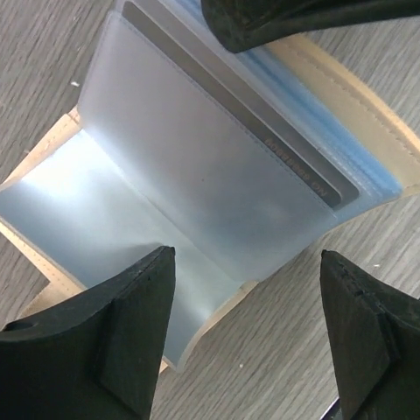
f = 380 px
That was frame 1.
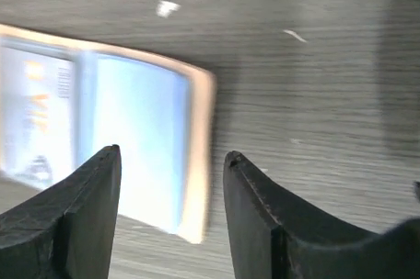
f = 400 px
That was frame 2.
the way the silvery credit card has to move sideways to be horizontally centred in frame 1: left.
